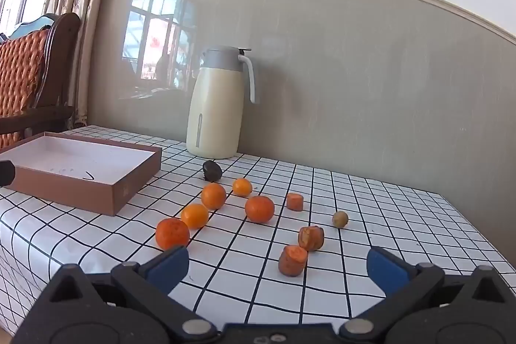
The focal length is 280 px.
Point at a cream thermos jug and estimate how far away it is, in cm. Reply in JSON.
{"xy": [214, 119], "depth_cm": 62.0}
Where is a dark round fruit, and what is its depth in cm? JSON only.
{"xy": [212, 171], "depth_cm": 51.0}
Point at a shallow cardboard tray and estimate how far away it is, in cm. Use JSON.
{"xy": [108, 174], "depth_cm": 44.5}
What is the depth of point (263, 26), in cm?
67.1
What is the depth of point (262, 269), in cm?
29.8
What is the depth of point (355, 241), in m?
0.39
